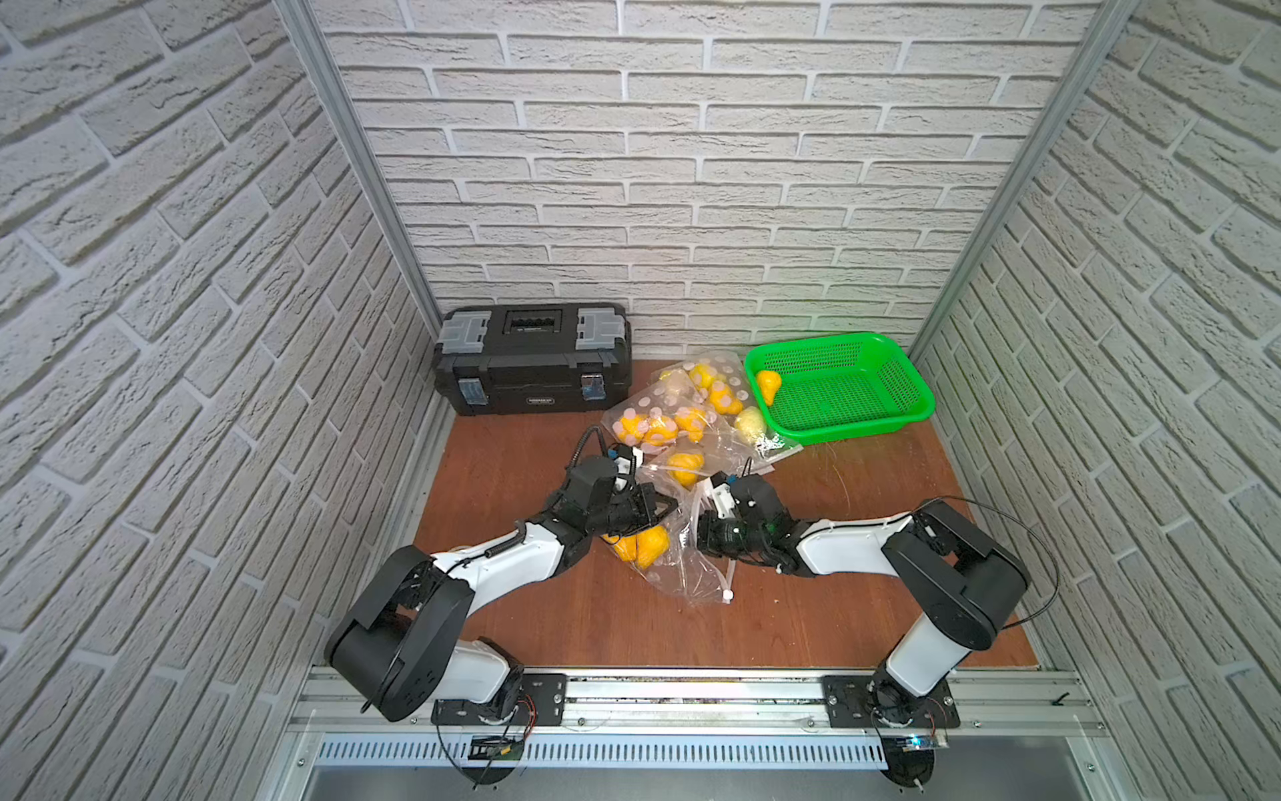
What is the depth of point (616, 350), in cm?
101.3
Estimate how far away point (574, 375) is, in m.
1.002
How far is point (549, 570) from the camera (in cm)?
62.0
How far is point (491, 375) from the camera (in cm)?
99.3
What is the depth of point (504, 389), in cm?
101.3
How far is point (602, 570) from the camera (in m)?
0.901
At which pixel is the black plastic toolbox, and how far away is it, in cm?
(534, 358), 98.4 cm
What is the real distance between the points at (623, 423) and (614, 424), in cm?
2.0
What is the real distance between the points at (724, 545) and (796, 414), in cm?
43.4
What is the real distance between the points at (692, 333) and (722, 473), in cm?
45.3
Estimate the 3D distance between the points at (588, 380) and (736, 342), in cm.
42.5
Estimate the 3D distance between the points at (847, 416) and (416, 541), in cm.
94.6
